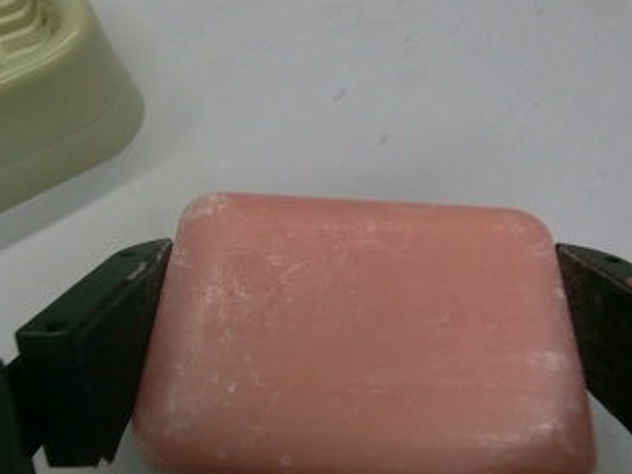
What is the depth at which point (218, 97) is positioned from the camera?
0.136 m

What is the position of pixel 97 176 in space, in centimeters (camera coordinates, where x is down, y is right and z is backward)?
(-1.7, -6.2, -12.2)

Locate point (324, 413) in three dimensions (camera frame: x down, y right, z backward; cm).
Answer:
(2.6, 0.1, -6.2)

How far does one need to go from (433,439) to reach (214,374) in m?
0.033

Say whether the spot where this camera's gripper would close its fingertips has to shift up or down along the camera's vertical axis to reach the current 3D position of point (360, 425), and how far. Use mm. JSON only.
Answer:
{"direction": "down", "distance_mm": 21}

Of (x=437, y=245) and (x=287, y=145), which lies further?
(x=287, y=145)

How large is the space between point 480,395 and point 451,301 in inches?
0.59

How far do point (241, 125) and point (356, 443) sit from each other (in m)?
0.099

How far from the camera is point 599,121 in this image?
134 mm

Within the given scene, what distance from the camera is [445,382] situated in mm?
64

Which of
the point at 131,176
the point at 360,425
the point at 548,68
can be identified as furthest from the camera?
the point at 548,68

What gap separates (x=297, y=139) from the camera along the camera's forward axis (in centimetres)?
12.9

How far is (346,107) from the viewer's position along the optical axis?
0.443 ft

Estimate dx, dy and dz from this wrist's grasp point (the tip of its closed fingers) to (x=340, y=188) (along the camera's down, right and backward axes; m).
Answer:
(-0.020, -0.004, -0.008)

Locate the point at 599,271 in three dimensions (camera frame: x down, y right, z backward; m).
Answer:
(0.006, 0.049, -0.073)

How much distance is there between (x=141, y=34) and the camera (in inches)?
5.90

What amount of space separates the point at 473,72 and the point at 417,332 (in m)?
0.110

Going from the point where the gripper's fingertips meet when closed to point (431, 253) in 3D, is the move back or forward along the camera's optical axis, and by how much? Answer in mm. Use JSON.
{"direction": "back", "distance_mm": 38}

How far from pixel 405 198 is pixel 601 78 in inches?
3.40

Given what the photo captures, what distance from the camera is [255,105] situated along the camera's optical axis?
13.5 cm

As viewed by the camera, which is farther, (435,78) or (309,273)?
(435,78)

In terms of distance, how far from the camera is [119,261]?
76 mm

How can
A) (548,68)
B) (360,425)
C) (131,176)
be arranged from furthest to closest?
1. (548,68)
2. (131,176)
3. (360,425)

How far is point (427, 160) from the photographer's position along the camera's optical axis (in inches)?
4.94

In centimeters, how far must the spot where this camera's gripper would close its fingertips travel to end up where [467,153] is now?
4.9

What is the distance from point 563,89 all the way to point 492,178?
0.155ft
